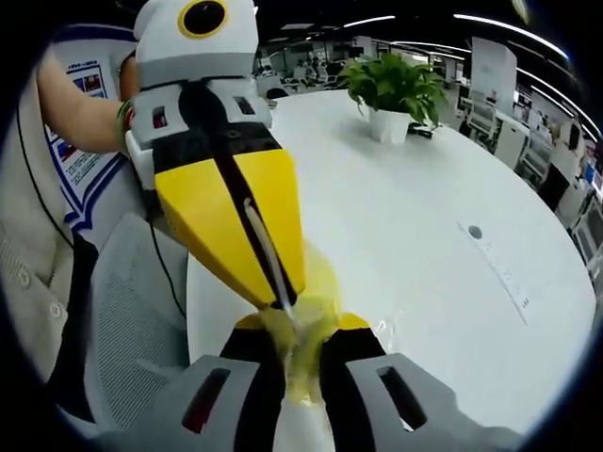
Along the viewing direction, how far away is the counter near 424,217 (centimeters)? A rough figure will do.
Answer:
37 centimeters.
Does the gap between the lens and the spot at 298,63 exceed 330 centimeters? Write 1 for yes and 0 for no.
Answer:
1
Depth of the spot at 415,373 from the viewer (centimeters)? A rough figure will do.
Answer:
5 centimeters.
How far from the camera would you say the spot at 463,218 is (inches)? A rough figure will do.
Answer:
14 inches.
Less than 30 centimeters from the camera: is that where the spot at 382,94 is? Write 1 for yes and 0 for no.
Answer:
0
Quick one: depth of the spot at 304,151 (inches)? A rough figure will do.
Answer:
25 inches.
